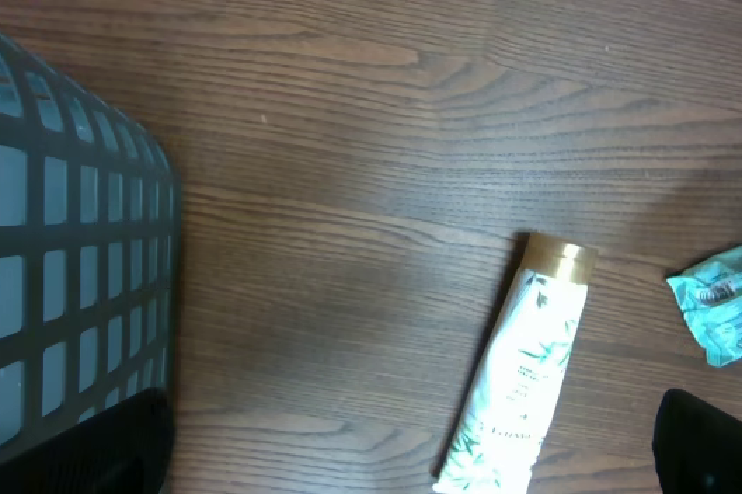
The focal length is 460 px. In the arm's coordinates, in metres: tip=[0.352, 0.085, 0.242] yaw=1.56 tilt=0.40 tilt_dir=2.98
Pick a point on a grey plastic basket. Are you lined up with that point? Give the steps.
Grey plastic basket: pixel (70, 191)
Spot straight below the gripper: (384, 280)
Gap right in the picture ≈ -0.127 m
Gap up in the picture ≈ 0.052 m
Picture right, in the arm's axes = (cos(yaw), sin(yaw)) = (cos(1.56), sin(1.56)) = (0.011, 1.000)
Picture up, in the arm's axes = (-sin(yaw), cos(yaw)) = (-1.000, 0.011)
Move = gap right · picture right + gap up · picture up = -0.127 · (0.011, 1.000) + 0.052 · (-1.000, 0.011) = (-0.053, -0.126) m
Target = tip + move = (0.352, 0.085) + (-0.053, -0.126) = (0.299, -0.041) m
Length of the move = √((-0.053)² + (-0.126)²) = 0.137 m
Lined up (within 0.02 m)? 0.137 ≥ 0.02, so no
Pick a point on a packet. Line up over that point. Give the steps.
Packet: pixel (731, 288)
Spot straight below the gripper: (384, 280)
Gap right in the picture ≈ 0.270 m
Gap up in the picture ≈ -0.004 m
Picture right, in the arm's axes = (cos(yaw), sin(yaw)) = (cos(1.56), sin(1.56)) = (0.011, 1.000)
Picture up, in the arm's axes = (-sin(yaw), cos(yaw)) = (-1.000, 0.011)
Move = gap right · picture right + gap up · picture up = 0.270 · (0.011, 1.000) + (-0.004) · (-1.000, 0.011) = (0.007, 0.270) m
Target = tip + move = (0.352, 0.085) + (0.007, 0.270) = (0.359, 0.355) m
Length of the move = √(0.007² + 0.270²) = 0.270 m
Lined up to begin with (within 0.02 m)? 0.270 ≥ 0.02, so no
